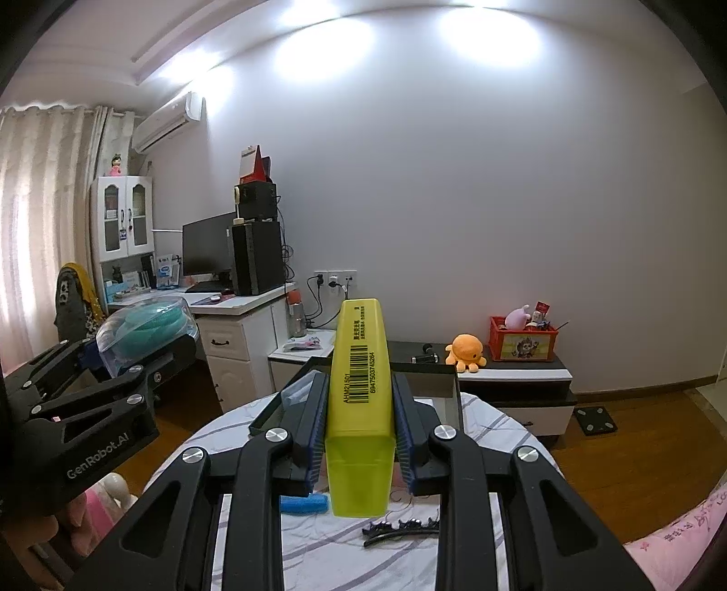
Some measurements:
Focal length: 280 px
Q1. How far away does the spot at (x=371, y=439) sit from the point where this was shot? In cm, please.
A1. Close to 8.6 centimeters.

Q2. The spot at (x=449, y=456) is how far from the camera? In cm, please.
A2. Its depth is about 6.6 centimeters.

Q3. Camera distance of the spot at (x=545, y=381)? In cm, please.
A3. Maybe 99.7 centimeters.

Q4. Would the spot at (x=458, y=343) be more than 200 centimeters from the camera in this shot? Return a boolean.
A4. False

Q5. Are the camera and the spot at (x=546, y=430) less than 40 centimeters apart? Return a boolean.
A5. False

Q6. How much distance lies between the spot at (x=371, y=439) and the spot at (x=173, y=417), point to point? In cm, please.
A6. Somewhere around 192.4 centimeters.

